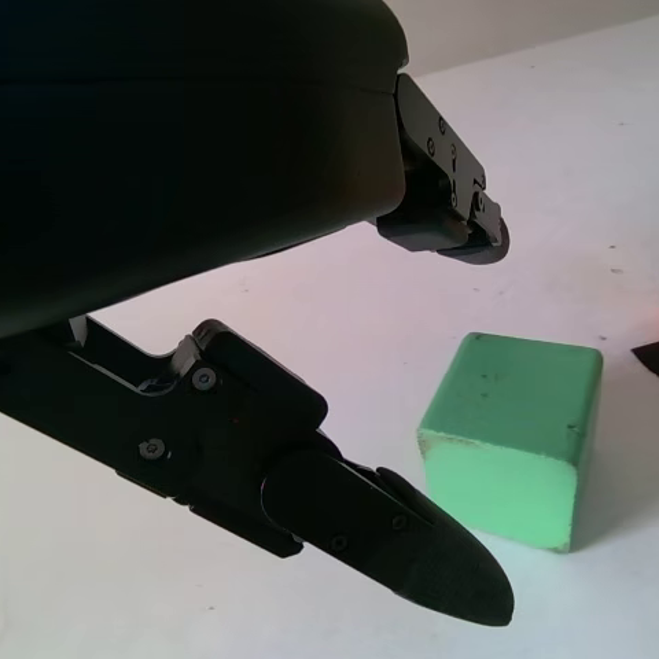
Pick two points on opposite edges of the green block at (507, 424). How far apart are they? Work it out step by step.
Real size ≈ 6.6 cm
Endpoints: (485, 530), (526, 341)
Size in pixels = sqrt((526 - 485)^2 + (530 - 341)^2) = 193 px
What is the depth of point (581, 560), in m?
0.175
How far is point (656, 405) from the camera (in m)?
0.215
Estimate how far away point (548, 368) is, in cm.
17.0
